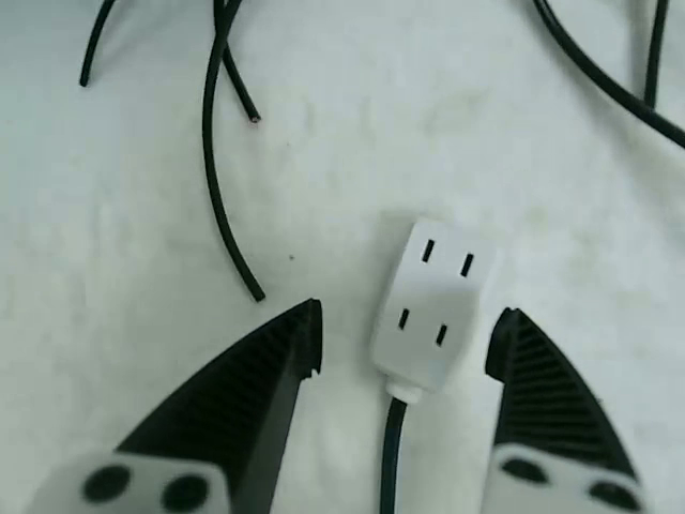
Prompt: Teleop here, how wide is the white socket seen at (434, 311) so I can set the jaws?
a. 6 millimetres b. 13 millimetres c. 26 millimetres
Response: c.

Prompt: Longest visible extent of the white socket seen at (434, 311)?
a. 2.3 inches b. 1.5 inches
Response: a.

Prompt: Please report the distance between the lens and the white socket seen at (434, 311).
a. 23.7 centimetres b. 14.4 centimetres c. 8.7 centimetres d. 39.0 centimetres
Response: b.

